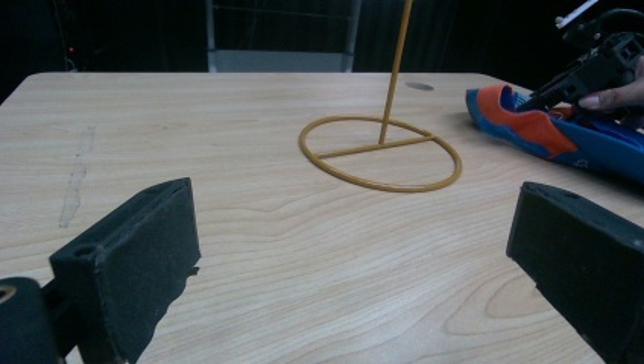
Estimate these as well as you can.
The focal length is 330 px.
which one closer to camera, the spot at (568, 279) or the spot at (236, 146)? Format: JSON

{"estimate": "spot at (568, 279)"}

20 centimeters: is the cap at (567, 135) farther than that from the camera? Format: JSON

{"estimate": true}

Need depth of the spot at (430, 79) from the camera. Use cm. Format: JSON

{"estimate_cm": 63.0}

Compute the depth of the spot at (579, 108) in camera coordinates. Use cm. Format: JSON

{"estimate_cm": 36.9}

Camera distance of the spot at (293, 65)? Use cm. Format: JSON

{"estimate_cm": 180.7}

Depth to the spot at (511, 346), please. Use cm. Format: JSON

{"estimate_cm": 15.7}

